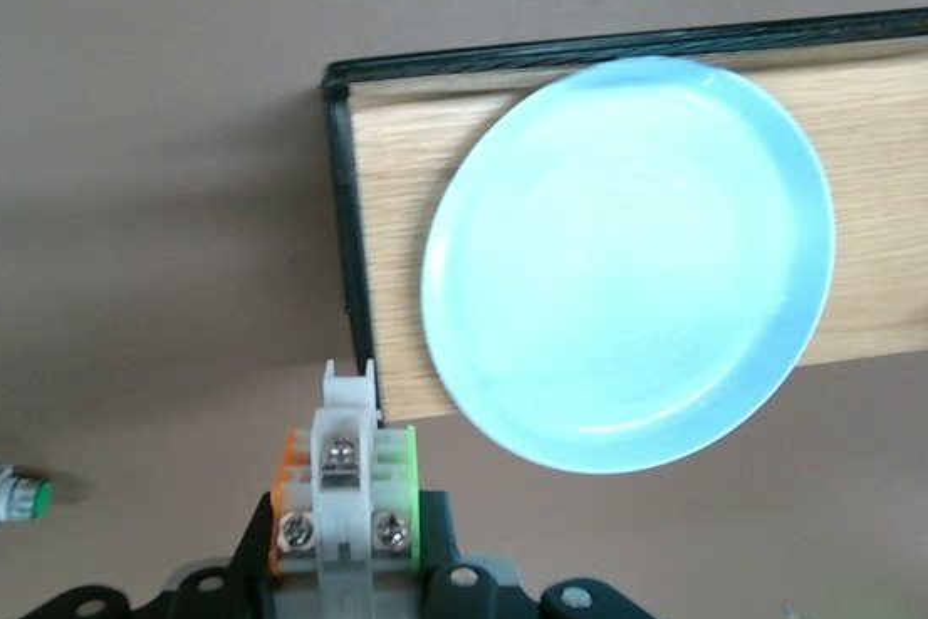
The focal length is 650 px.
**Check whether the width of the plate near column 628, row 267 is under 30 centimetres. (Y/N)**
Y

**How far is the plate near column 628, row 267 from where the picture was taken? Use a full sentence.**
Relative to the camera, the plate near column 628, row 267 sits at a depth of 295 millimetres.

